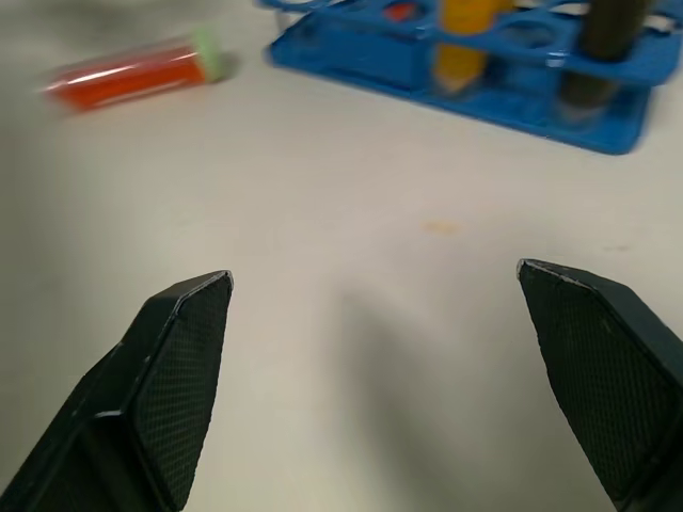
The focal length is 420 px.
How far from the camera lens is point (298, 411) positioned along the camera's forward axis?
16.3cm

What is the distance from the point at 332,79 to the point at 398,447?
23.9 cm

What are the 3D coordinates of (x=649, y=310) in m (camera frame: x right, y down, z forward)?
(0.052, 0.010, 0.069)

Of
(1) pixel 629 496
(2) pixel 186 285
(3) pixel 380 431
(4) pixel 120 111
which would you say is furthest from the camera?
(4) pixel 120 111

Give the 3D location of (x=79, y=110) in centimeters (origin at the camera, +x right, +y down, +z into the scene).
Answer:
(-18.3, -10.2, 29.6)

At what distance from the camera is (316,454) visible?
0.155 m

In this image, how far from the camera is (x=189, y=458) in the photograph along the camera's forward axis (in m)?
0.071

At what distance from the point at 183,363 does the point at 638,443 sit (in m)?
0.072

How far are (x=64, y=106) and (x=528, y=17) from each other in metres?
0.311

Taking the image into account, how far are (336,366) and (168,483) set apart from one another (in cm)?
11.1

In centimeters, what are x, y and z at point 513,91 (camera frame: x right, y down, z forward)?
(10.7, -9.8, 25.2)

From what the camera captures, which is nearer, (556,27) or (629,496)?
(629,496)

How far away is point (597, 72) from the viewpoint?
20.4 centimetres

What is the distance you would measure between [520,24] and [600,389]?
22.5cm

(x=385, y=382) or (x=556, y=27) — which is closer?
(x=385, y=382)

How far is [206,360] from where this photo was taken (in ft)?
0.267

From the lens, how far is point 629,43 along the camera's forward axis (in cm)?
19.6

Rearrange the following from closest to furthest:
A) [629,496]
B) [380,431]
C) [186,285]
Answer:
[629,496], [186,285], [380,431]

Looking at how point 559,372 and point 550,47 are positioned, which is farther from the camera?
point 550,47

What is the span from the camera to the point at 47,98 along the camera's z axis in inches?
12.13

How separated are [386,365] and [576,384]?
97mm

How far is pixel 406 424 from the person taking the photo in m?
0.156

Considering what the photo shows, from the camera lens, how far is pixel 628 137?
23.4cm
